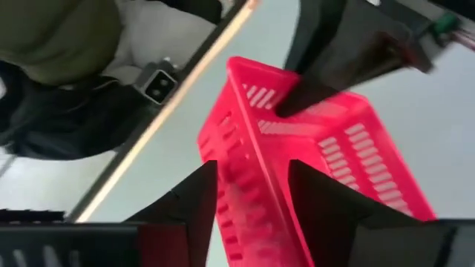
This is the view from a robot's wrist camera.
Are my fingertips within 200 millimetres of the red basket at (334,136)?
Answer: Yes
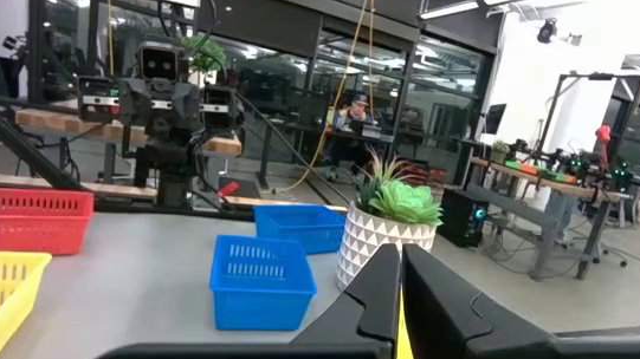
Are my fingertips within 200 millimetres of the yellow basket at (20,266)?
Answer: No
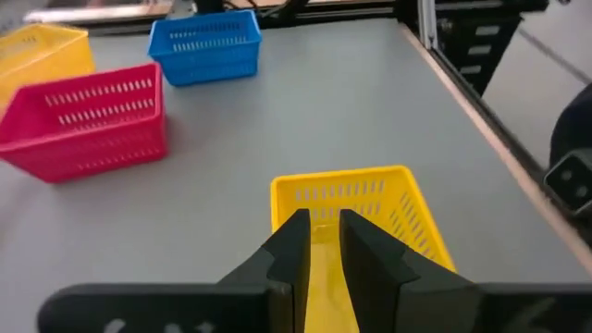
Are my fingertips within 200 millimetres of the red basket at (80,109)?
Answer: No
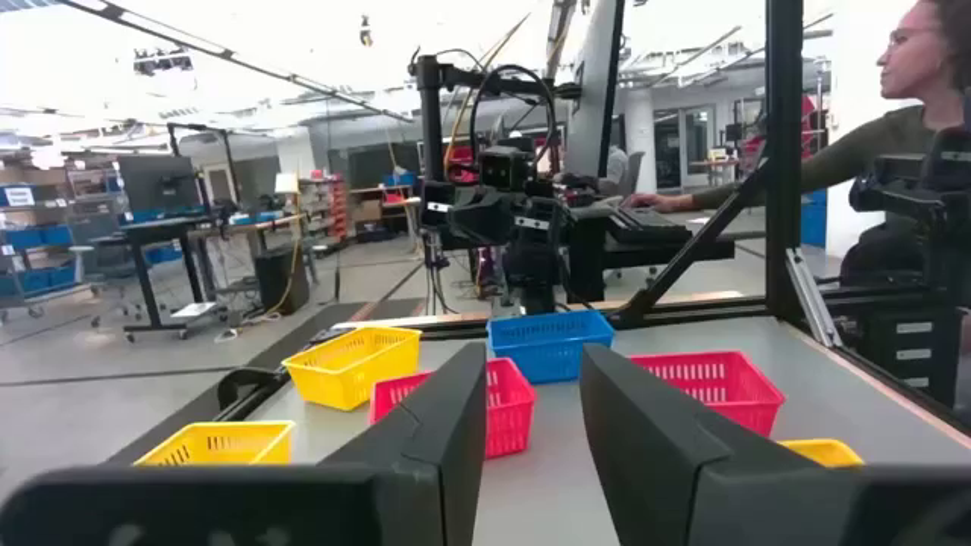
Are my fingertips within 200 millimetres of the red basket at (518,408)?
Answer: No
